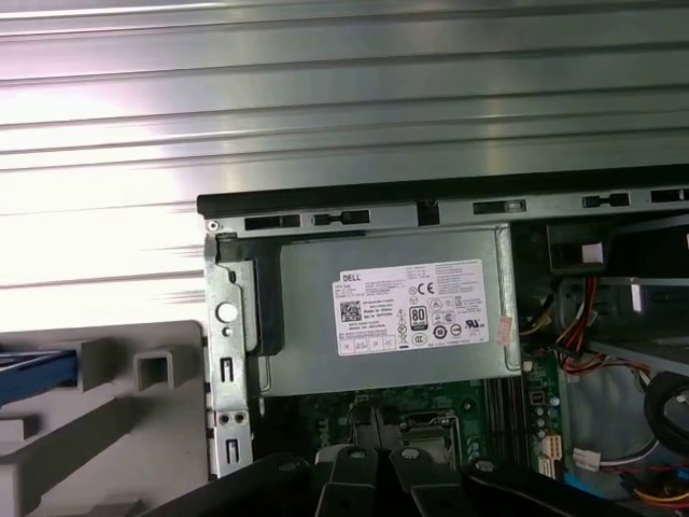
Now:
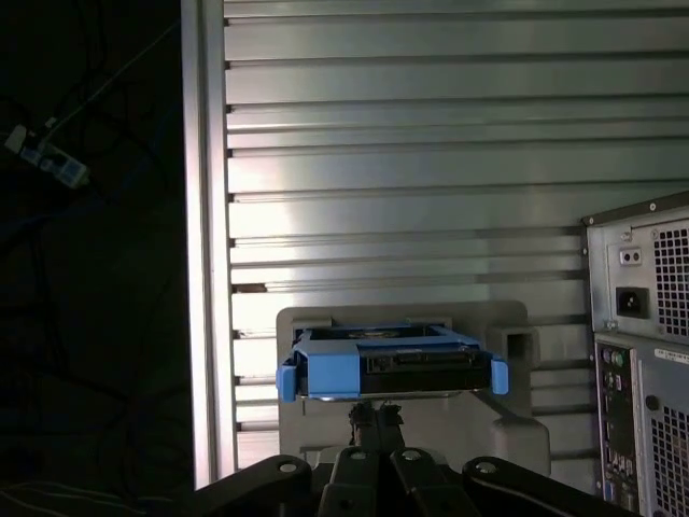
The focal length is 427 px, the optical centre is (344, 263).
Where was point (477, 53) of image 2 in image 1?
[152, 70]
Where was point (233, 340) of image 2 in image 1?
out of view
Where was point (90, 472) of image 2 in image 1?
out of view
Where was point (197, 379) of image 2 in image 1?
out of view
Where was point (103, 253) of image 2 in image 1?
hidden
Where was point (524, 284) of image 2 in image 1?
[201, 304]
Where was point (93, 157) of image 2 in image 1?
out of view
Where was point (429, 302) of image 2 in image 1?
[102, 324]
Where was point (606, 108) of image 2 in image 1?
[287, 120]
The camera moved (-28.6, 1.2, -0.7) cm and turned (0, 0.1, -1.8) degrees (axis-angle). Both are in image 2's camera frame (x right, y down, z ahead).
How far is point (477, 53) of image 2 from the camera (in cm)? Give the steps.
Same point in image 1: (152, 70)
Lens distortion: small
Without the rotation = (152, 70) rotated by (0, -0.1, 1.8) degrees = (157, 64)
Shift in x = 157 − 477 = -320 px
Pixels from centre = 157 − 344 = -187 px
Depth = (focal length × move right − pixels from centre × move ahead) ÷ shift = (427 × (-28.6) − (-187) × (-0.7)) ÷ (-320) = (-12212.2 − 130.9) ÷ (-320) = -12343.1 ÷ (-320) = 38.6 cm
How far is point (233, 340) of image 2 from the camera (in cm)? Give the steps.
Same point in image 1: out of view, so can't triangulate
Depth ≈ 36.9 cm
